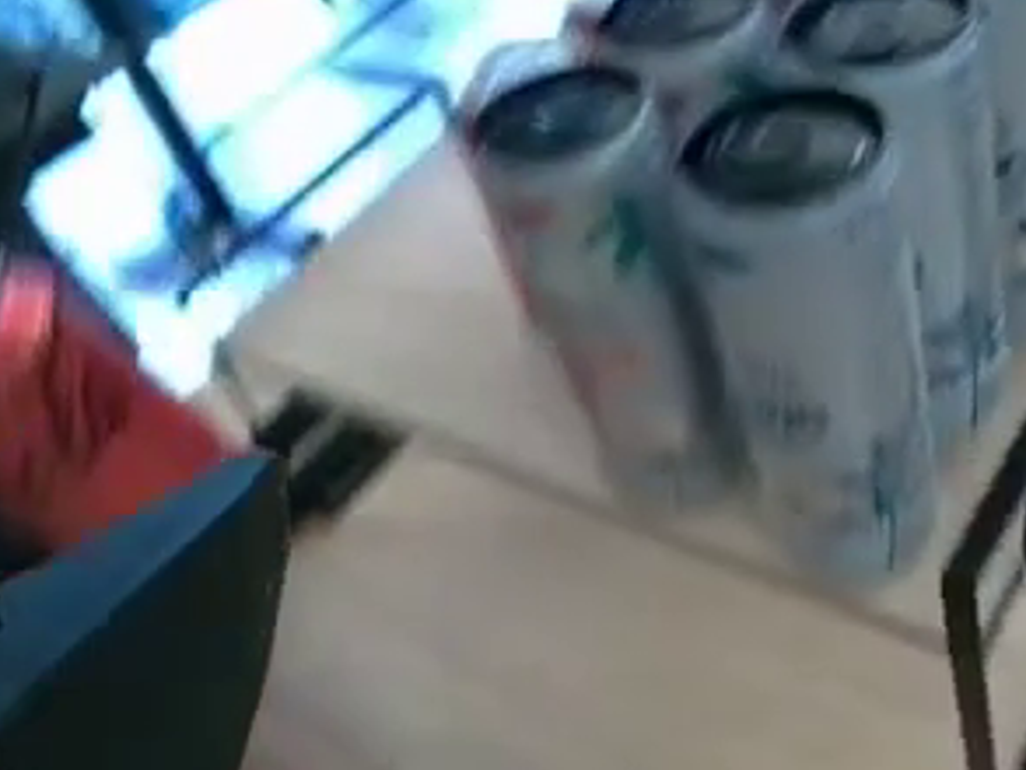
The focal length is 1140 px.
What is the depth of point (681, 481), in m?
0.399
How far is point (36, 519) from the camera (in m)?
0.356
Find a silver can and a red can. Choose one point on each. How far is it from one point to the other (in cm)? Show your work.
Silver can: pixel (569, 141), depth: about 33.0 cm
Red can: pixel (22, 407), depth: about 33.5 cm
Offset across the image: about 18.0 cm
Depth offset = 33.5 - 33.0 = 0.5 cm
Distance = sqrt(offset across the image^2 + depth offset^2) = sqrt(18.0^2 + 0.5^2) = 18.0 cm
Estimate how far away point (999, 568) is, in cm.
33.5
